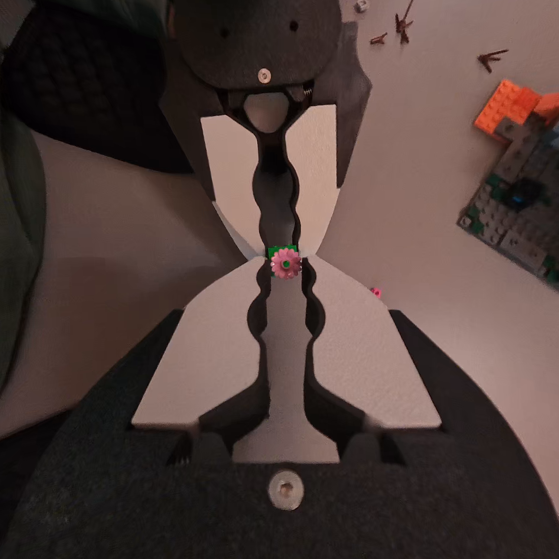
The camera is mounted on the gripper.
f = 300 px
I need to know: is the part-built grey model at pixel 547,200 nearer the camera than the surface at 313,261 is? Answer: no
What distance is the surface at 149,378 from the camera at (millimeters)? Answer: Roughly 73mm from the viewpoint.
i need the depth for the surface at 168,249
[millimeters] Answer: About 226mm.
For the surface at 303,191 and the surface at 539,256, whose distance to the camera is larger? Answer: The surface at 539,256 is more distant.
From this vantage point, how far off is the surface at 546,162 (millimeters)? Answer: The surface at 546,162 sits about 230mm away.
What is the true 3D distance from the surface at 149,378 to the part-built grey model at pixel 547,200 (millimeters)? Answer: It comes to 293mm.
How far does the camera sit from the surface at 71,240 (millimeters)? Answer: It's about 227mm away.
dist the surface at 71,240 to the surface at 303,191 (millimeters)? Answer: About 182mm.
